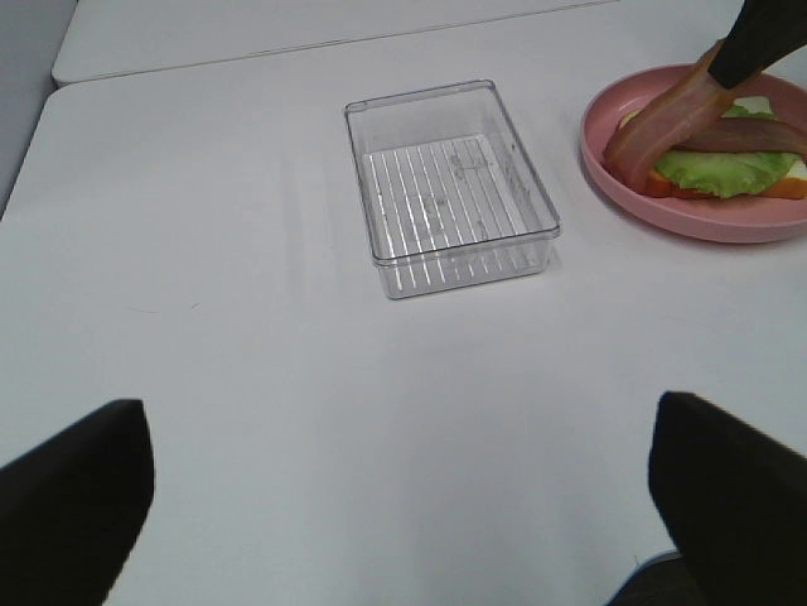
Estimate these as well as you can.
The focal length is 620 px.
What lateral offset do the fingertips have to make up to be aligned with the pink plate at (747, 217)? right by 267 millimetres
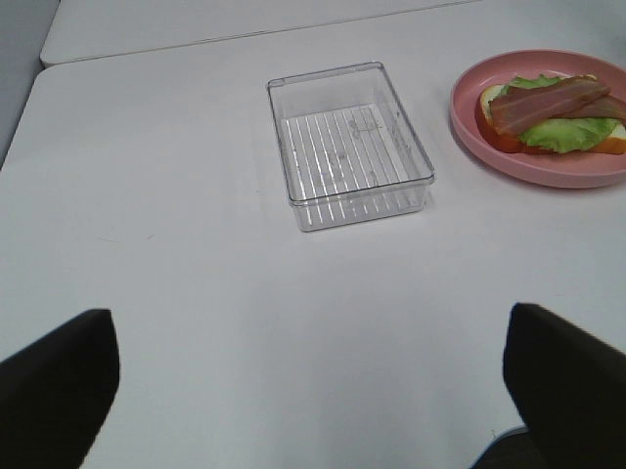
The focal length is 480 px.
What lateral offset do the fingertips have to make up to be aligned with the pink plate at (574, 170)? right by 262 millimetres
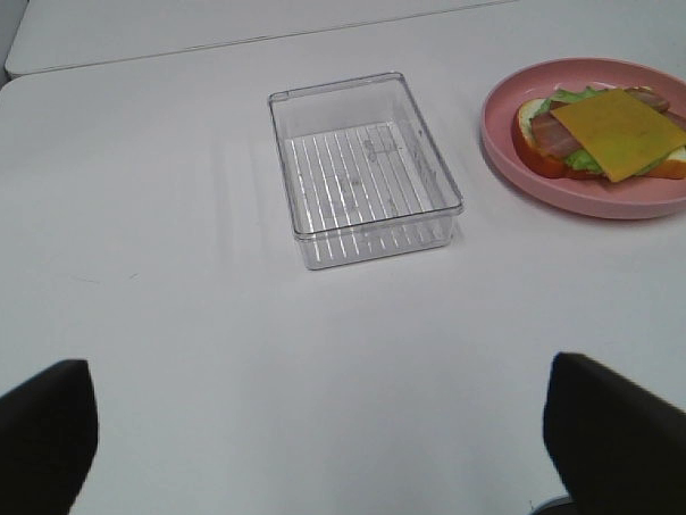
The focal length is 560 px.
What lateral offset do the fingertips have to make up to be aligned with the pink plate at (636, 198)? right by 270 millimetres
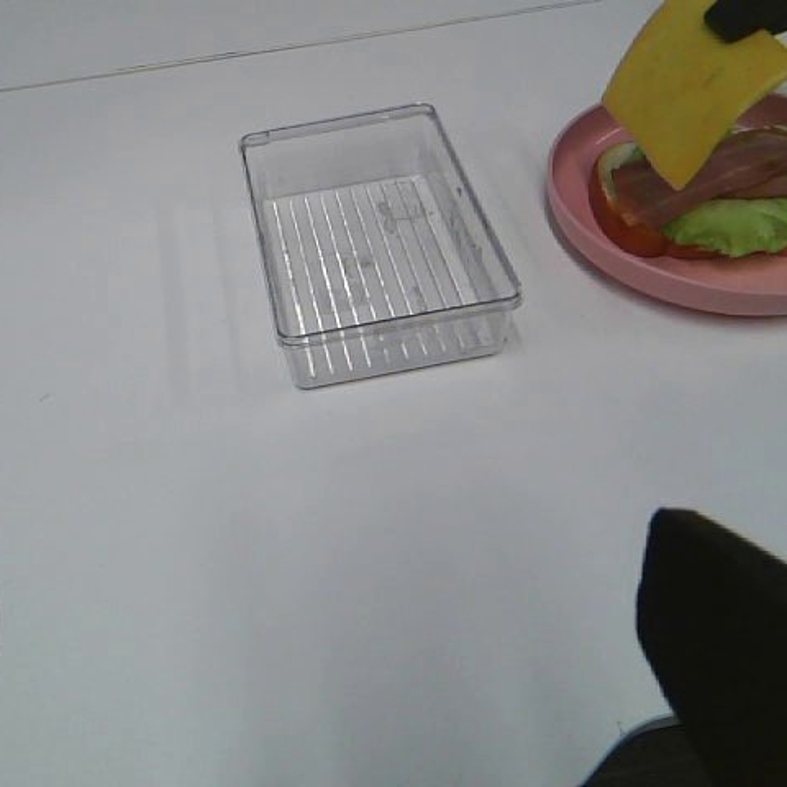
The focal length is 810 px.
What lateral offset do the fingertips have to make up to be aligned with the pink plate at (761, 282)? right by 266 millimetres
